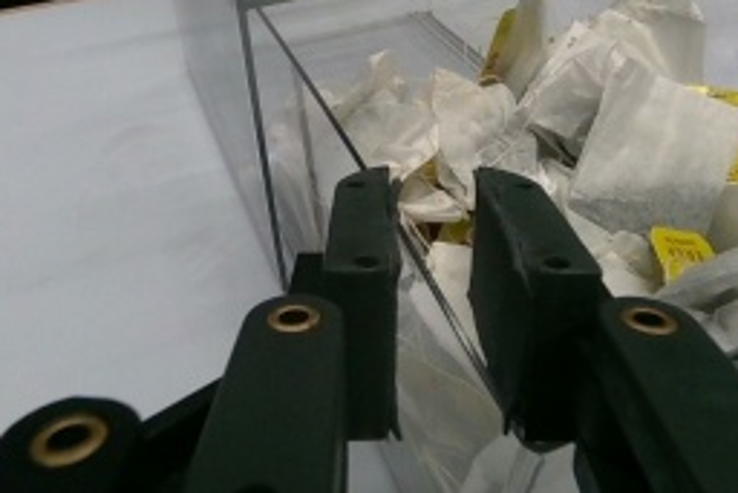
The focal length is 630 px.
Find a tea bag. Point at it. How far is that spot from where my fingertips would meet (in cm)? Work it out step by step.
Where the fingertips would meet: pixel (425, 226), depth ≈ 11.4 cm
Tea bag: pixel (661, 148), depth ≈ 17.7 cm
Forward = object depth - fingertip depth = 17.7 - 11.4 = 6.3 cm
Right of the fingertips ≈ 7.2 cm
Down from the fingertips ≈ -1.8 cm
Straight-line distance = √(forward² + right² + down²) = √(6.3² + 7.2² + (-1.8)²) = 9.7 cm
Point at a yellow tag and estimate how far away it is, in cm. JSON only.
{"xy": [678, 246], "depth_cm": 16.5}
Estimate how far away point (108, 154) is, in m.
0.295
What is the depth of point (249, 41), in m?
0.162
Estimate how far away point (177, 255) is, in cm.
24.4
